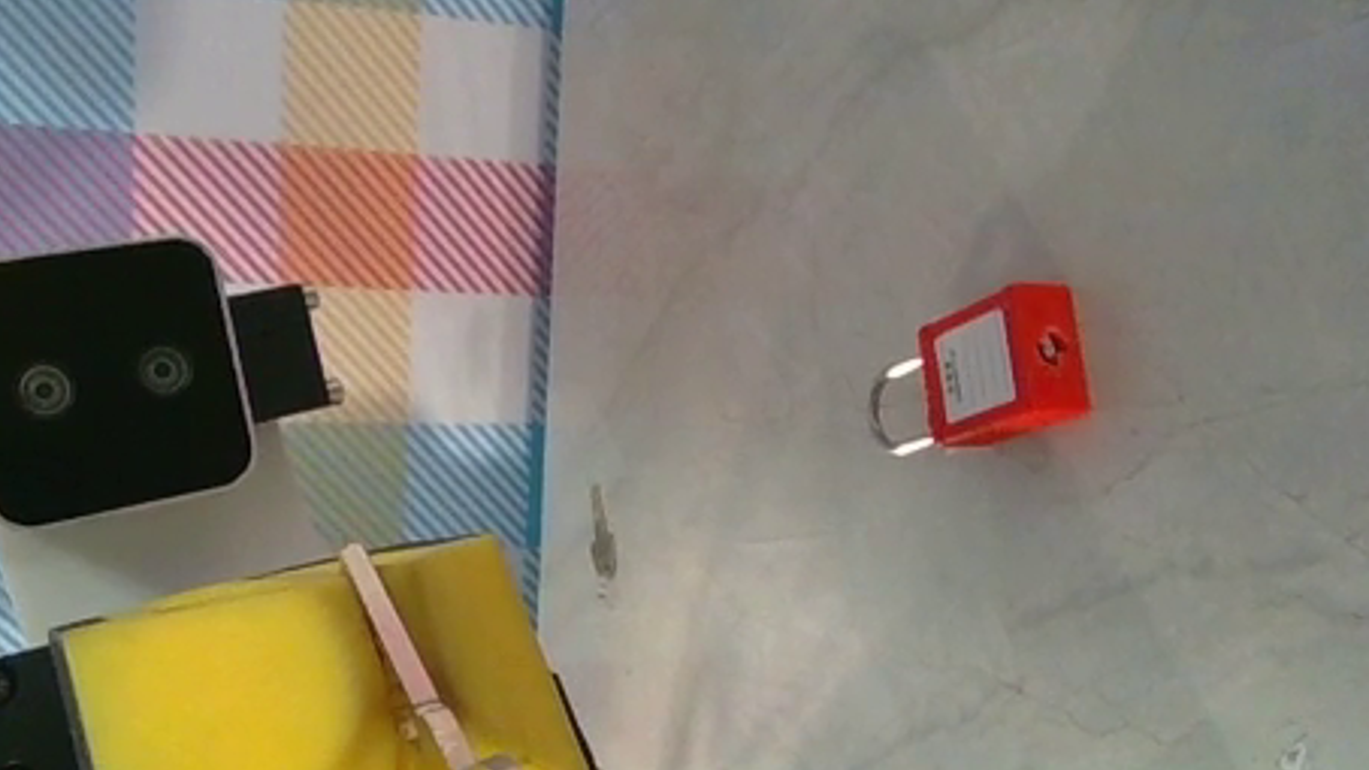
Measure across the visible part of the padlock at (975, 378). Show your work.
Actual size ~ 4.0 cm
Opposite edges: (957, 313), (994, 443)
Apparent size = sqrt((994 - 957)**2 + (443 - 313)**2) = 135 px
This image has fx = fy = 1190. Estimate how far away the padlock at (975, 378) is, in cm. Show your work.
Depth = focal length * actual size / apparent size = 1190 * 4.0 / 135 = 35.3 cm
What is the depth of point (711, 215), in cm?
54.5
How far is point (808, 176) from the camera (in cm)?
46.7
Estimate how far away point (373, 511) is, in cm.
79.3
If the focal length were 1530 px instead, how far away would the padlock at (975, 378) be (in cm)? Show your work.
Depth = focal length * actual size / apparent size = 1530 * 4.0 / 135 = 45.3 cm
